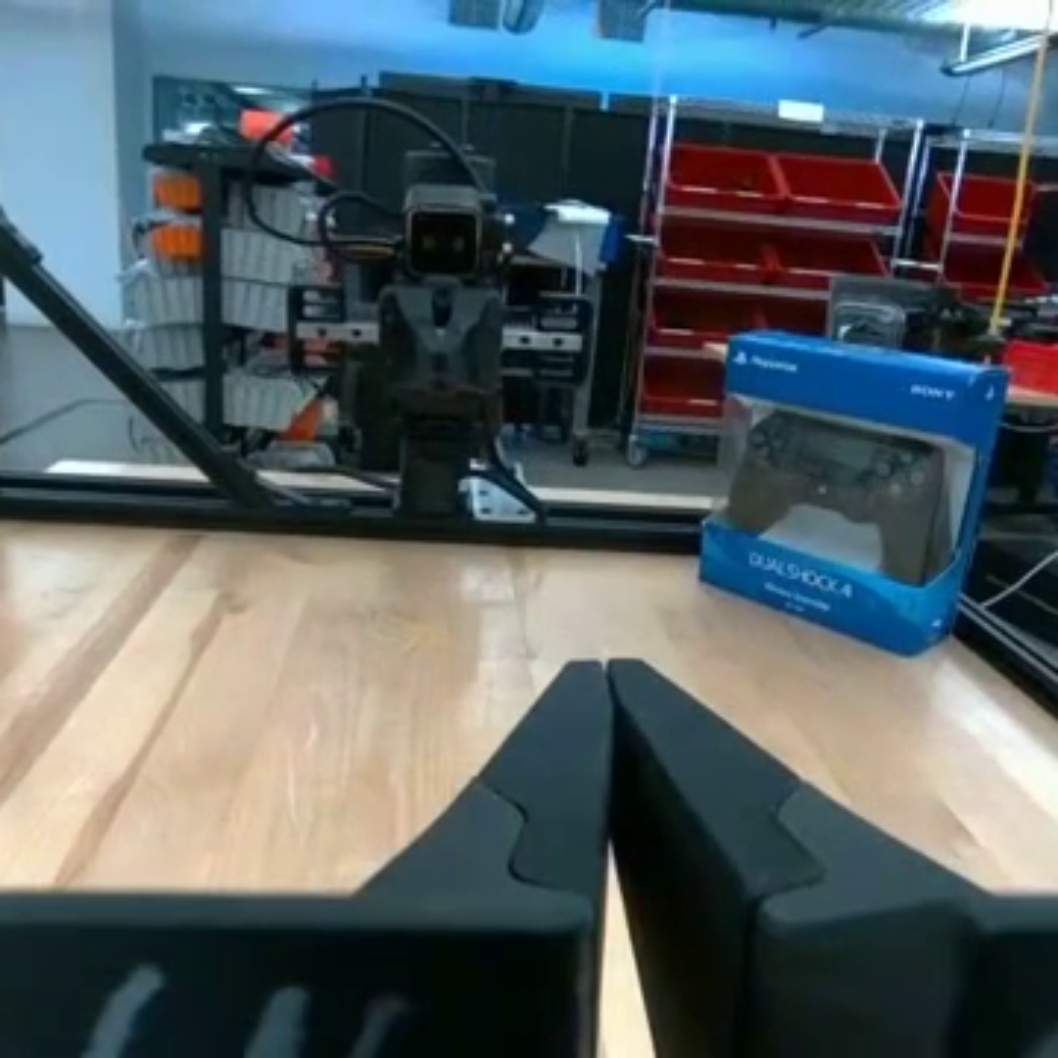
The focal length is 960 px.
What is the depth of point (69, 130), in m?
4.23
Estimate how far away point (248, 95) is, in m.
4.06
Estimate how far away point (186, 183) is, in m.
2.32
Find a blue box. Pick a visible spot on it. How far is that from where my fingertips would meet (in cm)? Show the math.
Where the fingertips would meet: at (601, 693), depth: about 10.9 cm
Blue box: at (865, 424), depth: about 58.1 cm
Forward = object depth - fingertip depth = 58.1 - 10.9 = 47.2 cm
Right of the fingertips: about 20.7 cm
Down from the fingertips: about -8.3 cm
Total distance = sqrt(forward^2 + right^2 + down^2) = sqrt(47.2^2 + 20.7^2 + (-8.3)^2) = 52.2 cm
